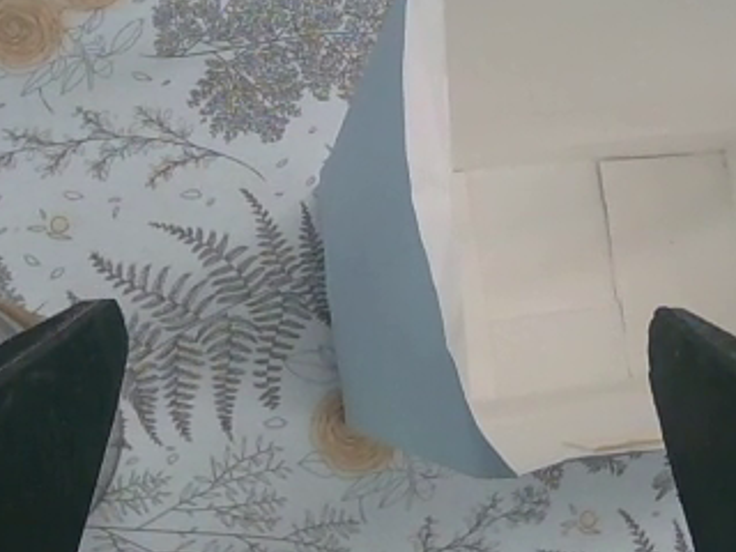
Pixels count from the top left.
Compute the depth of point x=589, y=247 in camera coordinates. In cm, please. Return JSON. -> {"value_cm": 43.5}
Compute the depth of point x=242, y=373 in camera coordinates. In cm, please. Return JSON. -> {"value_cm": 40.6}
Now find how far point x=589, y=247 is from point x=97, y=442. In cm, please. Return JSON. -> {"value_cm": 33.1}
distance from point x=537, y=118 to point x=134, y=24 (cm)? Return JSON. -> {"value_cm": 19.3}
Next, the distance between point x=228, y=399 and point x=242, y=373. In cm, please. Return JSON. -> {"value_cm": 1.2}
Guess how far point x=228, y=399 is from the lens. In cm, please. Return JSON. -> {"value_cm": 40.4}
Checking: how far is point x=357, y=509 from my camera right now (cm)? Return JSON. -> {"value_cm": 40.7}
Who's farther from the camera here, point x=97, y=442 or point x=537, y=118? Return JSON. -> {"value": "point x=537, y=118"}
